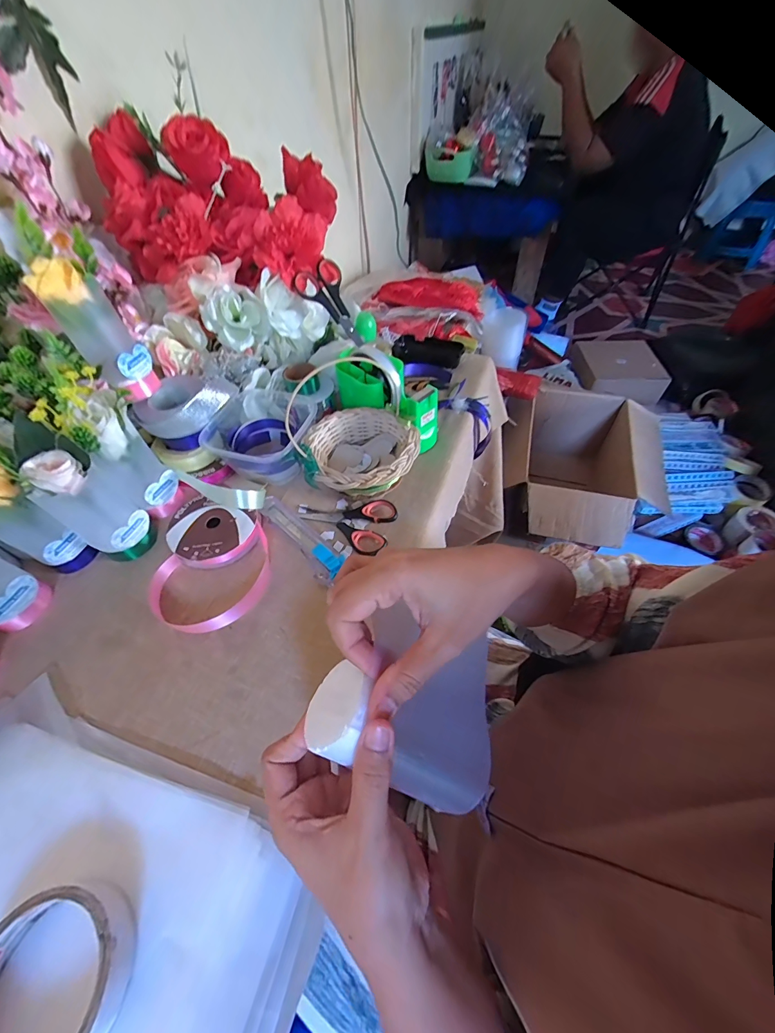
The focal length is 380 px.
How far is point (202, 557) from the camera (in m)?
0.384
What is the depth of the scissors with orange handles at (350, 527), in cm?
43.1
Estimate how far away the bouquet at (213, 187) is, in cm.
46.8
